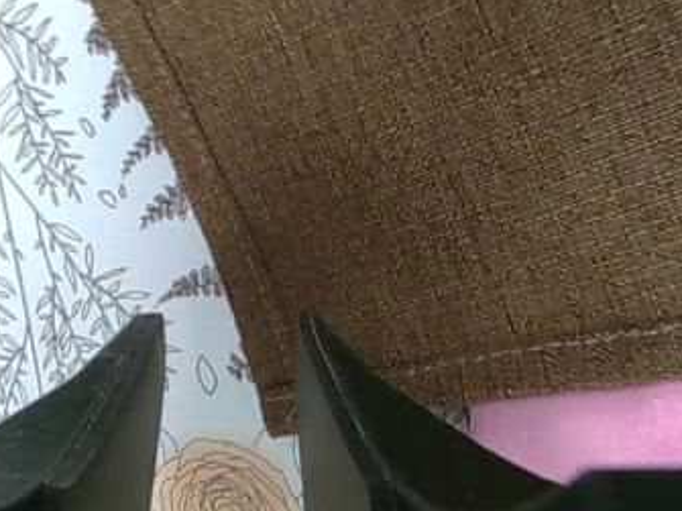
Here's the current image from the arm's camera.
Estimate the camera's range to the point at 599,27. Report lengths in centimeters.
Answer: 13.8 cm
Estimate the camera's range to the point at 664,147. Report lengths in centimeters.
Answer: 14.0 cm
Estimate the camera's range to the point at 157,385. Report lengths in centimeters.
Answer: 13.2 cm
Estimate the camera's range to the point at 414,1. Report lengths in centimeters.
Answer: 14.5 cm
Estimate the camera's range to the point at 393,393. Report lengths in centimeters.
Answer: 10.5 cm
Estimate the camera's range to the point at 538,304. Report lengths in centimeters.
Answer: 15.1 cm
